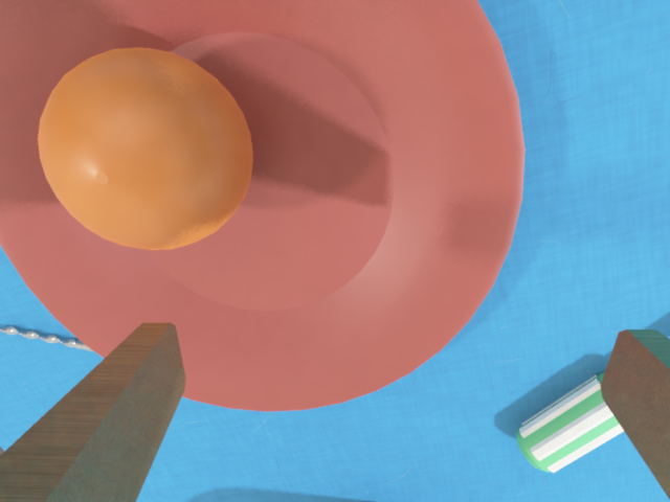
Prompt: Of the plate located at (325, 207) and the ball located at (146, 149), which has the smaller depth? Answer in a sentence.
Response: Comparing the plate located at (325, 207) with the ball located at (146, 149), the nearer to the camera is the ball.

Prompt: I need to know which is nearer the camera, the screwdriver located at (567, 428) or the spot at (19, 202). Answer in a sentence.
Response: Of the screwdriver located at (567, 428) and the spot at (19, 202), nearest the camera position is the spot at (19, 202).

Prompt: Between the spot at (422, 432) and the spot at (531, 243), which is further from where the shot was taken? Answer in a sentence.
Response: Depth comparison of the spot at (531, 243) and the spot at (422, 432): the farther is the spot at (422, 432).

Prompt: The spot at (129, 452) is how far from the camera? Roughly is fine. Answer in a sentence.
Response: From the viewpoint of this photo, the spot at (129, 452) is 0.07 m away.

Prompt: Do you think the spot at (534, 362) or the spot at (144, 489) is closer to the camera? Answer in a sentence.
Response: In this photo, of the spot at (534, 362) and the spot at (144, 489), the one closer to the camera is the spot at (534, 362).

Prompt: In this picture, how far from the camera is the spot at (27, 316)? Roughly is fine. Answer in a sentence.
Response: The range from the camera to the spot at (27, 316) is 0.20 m.

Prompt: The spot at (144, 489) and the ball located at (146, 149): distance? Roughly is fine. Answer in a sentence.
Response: The distance from the spot at (144, 489) to the ball located at (146, 149) is 0.22 m.

